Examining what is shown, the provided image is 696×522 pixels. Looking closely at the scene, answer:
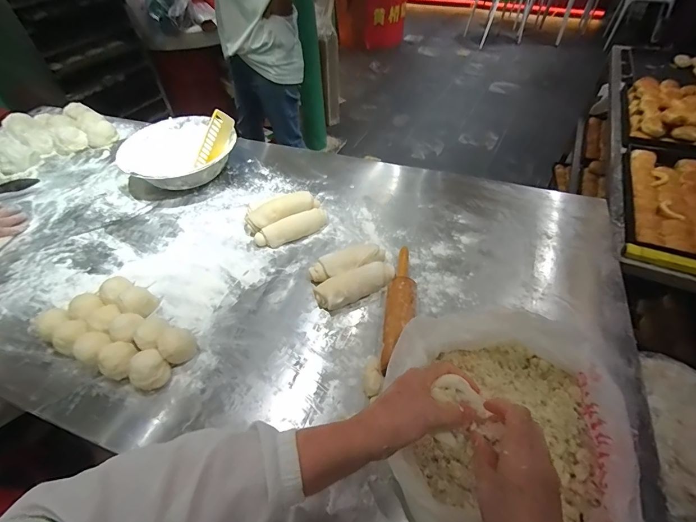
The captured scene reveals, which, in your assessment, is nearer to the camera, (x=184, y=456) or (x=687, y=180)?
(x=184, y=456)

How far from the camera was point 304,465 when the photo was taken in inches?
12.38

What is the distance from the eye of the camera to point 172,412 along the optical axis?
50.7cm

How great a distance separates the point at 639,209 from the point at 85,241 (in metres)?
1.242

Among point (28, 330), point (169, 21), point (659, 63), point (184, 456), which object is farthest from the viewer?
point (169, 21)

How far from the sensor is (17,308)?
641mm

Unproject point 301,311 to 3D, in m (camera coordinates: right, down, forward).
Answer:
(-0.083, 0.089, 0.616)

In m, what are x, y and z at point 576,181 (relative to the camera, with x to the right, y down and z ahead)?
(0.961, -0.334, 1.457)

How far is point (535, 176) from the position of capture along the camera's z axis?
2130 millimetres

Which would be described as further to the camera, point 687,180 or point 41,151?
point 41,151

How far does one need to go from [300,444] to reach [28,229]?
85.8cm

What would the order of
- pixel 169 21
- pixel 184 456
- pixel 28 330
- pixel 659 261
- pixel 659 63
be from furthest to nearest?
1. pixel 169 21
2. pixel 659 63
3. pixel 659 261
4. pixel 28 330
5. pixel 184 456

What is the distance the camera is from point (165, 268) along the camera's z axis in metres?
0.692

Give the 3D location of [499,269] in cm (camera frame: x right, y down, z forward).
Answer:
(29.4, 1.7, 67.0)

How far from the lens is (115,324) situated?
0.551 metres

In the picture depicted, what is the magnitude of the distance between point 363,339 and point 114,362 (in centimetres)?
38.1

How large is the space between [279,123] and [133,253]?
102.6cm

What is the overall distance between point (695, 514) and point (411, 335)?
53.9cm

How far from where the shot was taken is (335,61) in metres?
2.386

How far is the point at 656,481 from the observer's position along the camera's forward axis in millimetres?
440

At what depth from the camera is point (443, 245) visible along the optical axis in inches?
28.21

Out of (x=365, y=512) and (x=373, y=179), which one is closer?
(x=365, y=512)

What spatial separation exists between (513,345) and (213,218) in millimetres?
660
